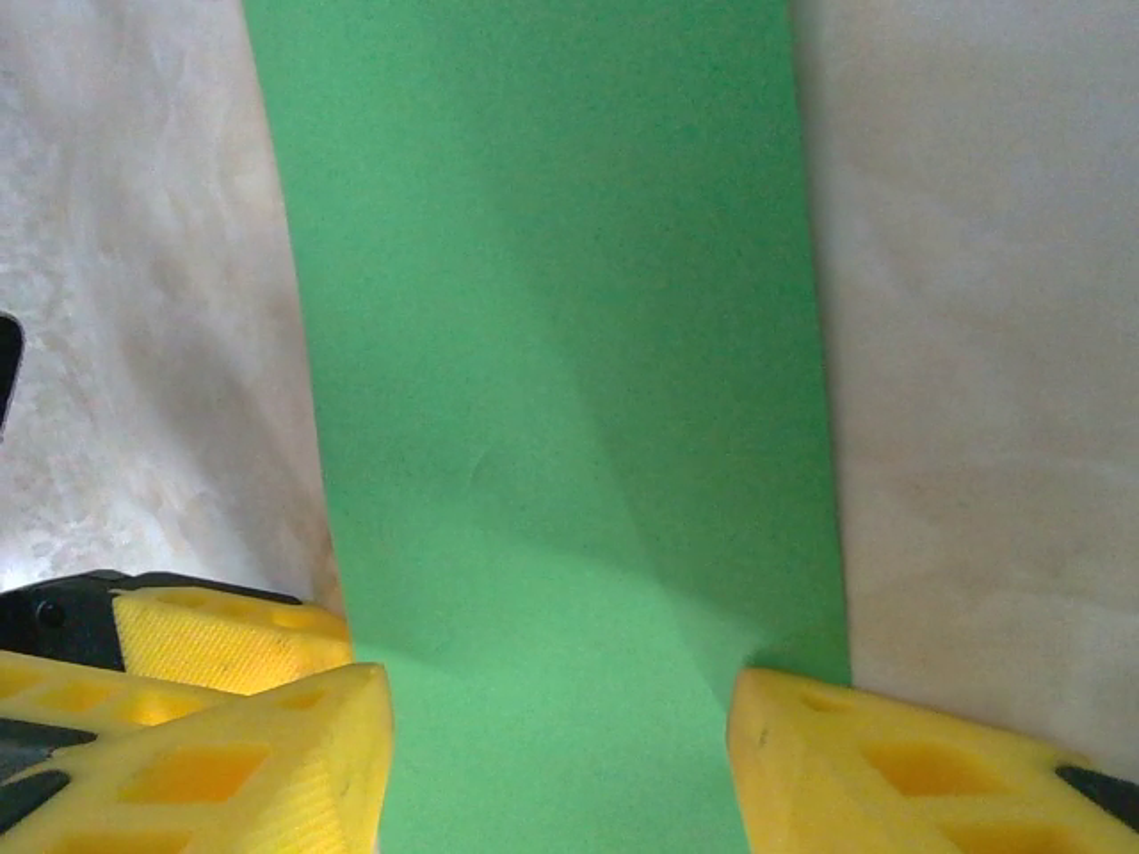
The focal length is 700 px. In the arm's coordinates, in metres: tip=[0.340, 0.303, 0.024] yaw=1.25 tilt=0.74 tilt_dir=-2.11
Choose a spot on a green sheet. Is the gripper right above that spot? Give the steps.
Green sheet: at (543, 194)
Where the gripper would land: (627, 658)
Offset right in the image ≈ -0.015 m
Offset up in the image ≈ 0.065 m
Image right, in the arm's axes = (cos(yaw), sin(yaw)) = (cos(1.25), sin(1.25)) = (0.315, 0.949)
Image up, in the arm's axes = (-sin(yaw), cos(yaw)) = (-0.949, 0.315)
Move = offset right * image right + offset up * image up = -0.015 * (0.315, 0.949) + 0.065 * (-0.949, 0.315) = (-0.066, 0.006) m
Goal = tip + move = (0.340, 0.303) + (-0.066, 0.006) = (0.274, 0.309) m
Length of the move = sqrt((-0.066)^2 + 0.006^2) = 0.066 m
Lined up (within 0.02 m)? 0.066 >= 0.02, so no
